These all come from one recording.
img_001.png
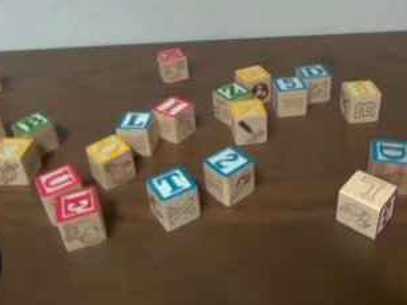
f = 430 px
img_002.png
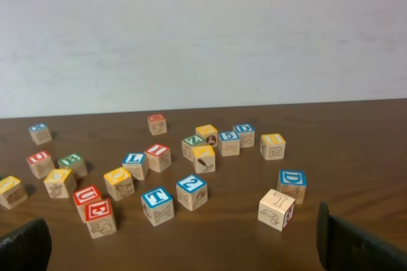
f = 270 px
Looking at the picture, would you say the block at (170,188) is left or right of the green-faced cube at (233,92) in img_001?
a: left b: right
a
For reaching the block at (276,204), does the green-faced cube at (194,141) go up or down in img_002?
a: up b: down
b
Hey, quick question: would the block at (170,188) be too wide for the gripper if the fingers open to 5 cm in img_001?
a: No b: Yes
a
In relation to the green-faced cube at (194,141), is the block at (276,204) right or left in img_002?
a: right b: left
a
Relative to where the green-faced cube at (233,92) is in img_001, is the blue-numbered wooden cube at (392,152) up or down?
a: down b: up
a
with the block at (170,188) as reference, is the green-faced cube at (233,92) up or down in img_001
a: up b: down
a
